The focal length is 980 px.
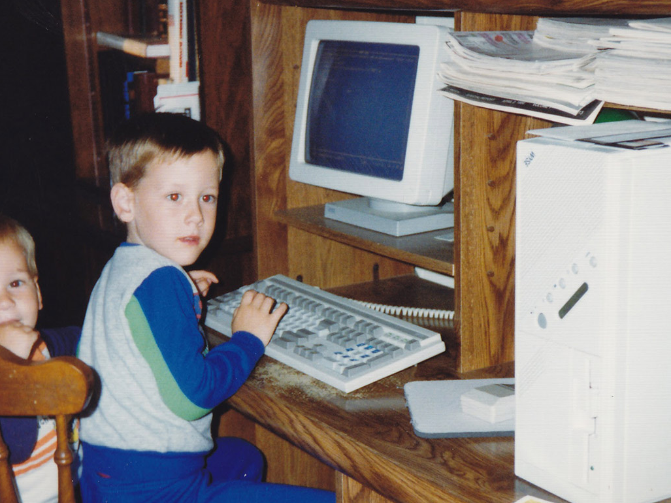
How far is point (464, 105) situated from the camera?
1.43 metres

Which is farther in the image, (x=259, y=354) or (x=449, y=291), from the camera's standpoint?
(x=449, y=291)

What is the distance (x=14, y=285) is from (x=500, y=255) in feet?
2.54

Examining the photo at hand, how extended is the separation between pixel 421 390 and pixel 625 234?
0.49 meters

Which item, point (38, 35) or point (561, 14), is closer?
point (561, 14)

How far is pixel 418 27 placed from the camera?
166 centimetres

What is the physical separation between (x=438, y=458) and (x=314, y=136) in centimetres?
85

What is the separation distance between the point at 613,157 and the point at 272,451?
1178 millimetres

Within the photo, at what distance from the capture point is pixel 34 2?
2675 millimetres

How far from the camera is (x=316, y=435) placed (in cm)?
135

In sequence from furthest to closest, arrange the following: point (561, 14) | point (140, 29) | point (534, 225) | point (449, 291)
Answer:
point (140, 29) → point (449, 291) → point (561, 14) → point (534, 225)

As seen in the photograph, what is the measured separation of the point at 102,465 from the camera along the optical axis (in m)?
1.45

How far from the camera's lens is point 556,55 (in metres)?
1.33

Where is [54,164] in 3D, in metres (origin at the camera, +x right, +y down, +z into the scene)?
(-0.80, -0.25, 2.77)

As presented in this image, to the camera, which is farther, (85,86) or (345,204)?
(85,86)

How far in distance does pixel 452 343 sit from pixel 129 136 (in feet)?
2.09

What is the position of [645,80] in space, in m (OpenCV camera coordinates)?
(0.36, -0.20, 1.18)

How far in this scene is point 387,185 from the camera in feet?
5.67

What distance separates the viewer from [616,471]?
1051 millimetres

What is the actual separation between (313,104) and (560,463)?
100 cm

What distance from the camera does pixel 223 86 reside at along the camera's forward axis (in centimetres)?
197

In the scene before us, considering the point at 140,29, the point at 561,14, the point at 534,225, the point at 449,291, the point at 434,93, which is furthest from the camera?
the point at 140,29

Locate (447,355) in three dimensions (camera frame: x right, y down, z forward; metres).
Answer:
(0.18, 0.17, 1.61)
